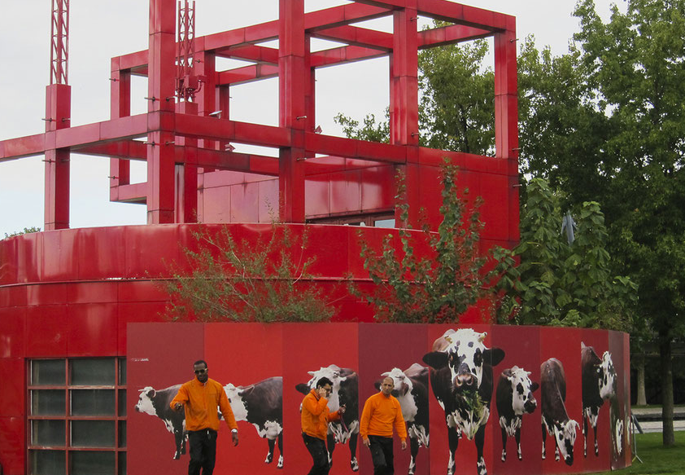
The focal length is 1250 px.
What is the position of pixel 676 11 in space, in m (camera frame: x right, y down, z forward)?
(8.69, -5.87, 32.45)

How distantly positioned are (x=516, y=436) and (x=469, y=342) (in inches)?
76.6

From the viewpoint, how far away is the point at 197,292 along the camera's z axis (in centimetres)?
2074

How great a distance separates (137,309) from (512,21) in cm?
1373

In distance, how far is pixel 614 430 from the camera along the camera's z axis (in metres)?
24.1

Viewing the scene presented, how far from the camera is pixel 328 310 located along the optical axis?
68.8 feet

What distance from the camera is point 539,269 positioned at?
95.9ft

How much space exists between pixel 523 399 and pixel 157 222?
25.4 feet

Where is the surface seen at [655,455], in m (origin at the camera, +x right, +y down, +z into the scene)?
(7.40, 5.14, 29.56)

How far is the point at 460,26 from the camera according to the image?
32.4 metres

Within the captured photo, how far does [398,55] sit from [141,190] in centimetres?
1091

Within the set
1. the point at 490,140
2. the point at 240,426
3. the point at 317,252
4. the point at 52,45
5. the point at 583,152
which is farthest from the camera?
the point at 490,140

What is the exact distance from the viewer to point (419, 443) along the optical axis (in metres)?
20.2

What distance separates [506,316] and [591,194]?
8.24 metres

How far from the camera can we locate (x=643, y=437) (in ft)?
124

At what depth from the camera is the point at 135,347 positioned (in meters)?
19.6

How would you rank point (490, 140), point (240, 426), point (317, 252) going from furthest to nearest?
point (490, 140) > point (317, 252) > point (240, 426)

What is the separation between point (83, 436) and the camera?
21974 millimetres

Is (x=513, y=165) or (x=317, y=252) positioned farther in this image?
(x=513, y=165)

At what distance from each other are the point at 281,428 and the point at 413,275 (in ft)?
17.7

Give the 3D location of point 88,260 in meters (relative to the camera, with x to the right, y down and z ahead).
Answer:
(-4.57, 0.41, 22.56)

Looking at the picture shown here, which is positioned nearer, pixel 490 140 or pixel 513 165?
pixel 513 165
